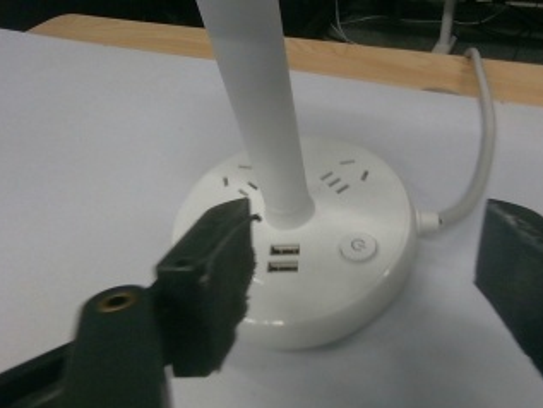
(1) Ignore everything else; how wide is the round button at pixel (357, 246)?
Solution: 1.6 cm
(2) depth from camera for the round button at pixel (357, 246)
A: 16.3 cm
B: 24.4 cm
Solution: A
